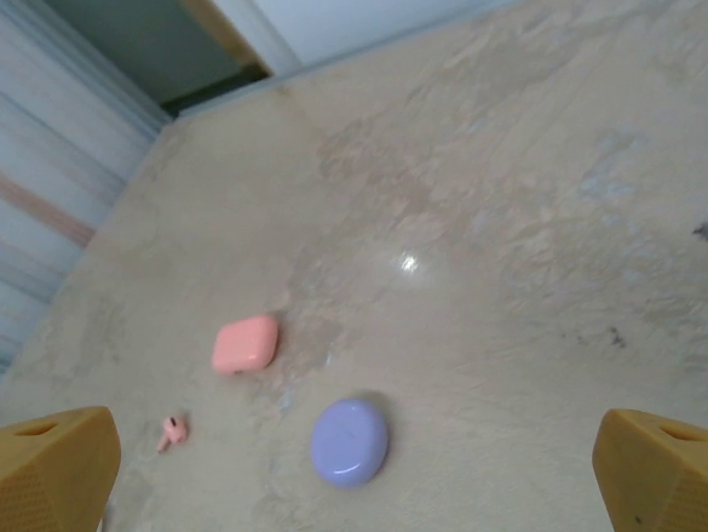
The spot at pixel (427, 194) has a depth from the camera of 37.1 centimeters.
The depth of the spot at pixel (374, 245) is 37.5 centimeters.
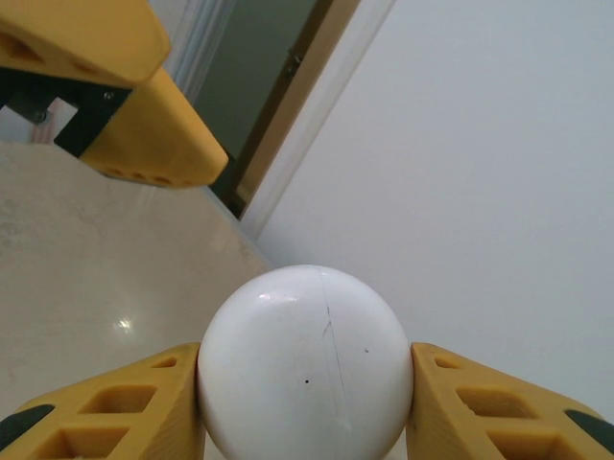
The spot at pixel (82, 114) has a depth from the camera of 16.5 centimeters.
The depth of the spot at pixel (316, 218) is 75.5 centimeters.
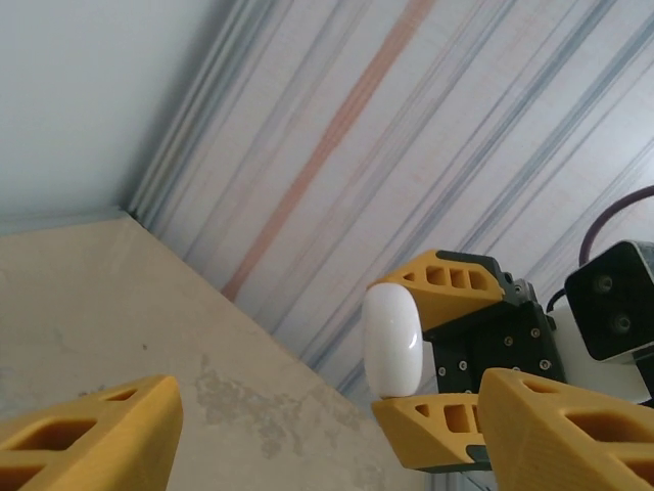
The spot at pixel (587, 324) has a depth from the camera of 17.9 centimeters.
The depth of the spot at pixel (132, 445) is 7.1 centimeters.
